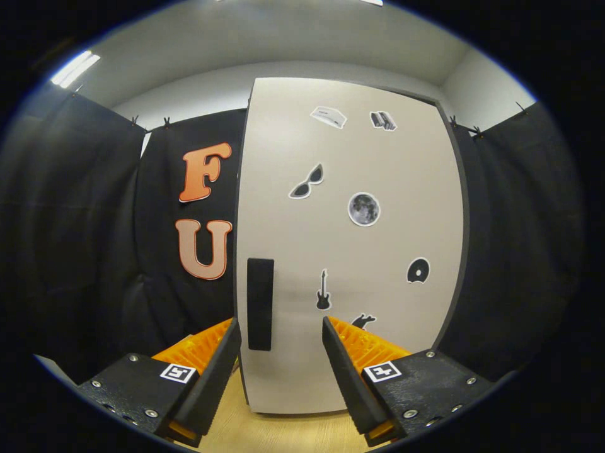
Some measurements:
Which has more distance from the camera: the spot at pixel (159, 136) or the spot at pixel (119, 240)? The spot at pixel (159, 136)
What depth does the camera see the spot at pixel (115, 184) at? 75.4 centimetres
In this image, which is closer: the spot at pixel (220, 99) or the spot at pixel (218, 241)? The spot at pixel (218, 241)
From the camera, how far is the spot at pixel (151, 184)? 91.6 centimetres
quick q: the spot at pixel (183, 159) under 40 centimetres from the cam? No
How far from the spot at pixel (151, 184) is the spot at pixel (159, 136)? 39.3 centimetres
